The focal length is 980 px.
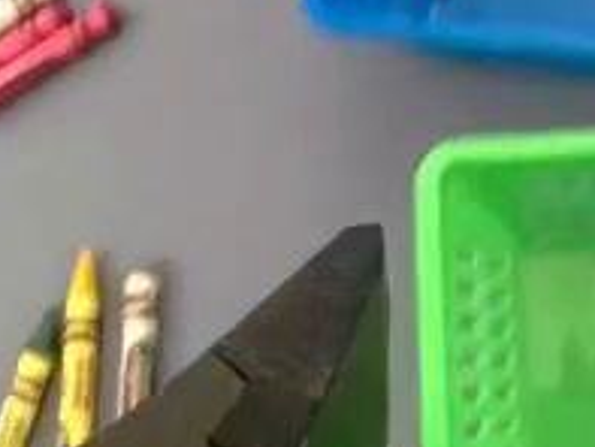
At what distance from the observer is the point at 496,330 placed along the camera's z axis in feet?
0.729

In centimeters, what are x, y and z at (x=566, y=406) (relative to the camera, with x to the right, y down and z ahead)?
(6.3, 4.2, 22.8)

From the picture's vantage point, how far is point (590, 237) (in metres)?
0.216

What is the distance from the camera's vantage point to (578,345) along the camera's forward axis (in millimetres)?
229

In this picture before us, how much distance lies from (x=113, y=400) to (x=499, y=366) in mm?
101

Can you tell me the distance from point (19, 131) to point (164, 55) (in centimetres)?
4.8

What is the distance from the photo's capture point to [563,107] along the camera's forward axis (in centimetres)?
23.9

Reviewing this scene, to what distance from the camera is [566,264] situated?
0.755 ft

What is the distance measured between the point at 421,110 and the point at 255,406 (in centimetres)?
19.1

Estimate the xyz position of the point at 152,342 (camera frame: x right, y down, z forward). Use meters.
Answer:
(-0.036, 0.030, 0.261)

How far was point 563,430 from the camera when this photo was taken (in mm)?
228

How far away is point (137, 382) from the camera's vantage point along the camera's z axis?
0.847ft

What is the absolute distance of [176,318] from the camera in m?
0.264

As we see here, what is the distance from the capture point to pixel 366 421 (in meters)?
0.089

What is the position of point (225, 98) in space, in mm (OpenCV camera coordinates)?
(-19, -35, 270)

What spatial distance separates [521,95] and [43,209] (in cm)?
13.5

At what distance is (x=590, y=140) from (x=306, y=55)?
0.104 meters
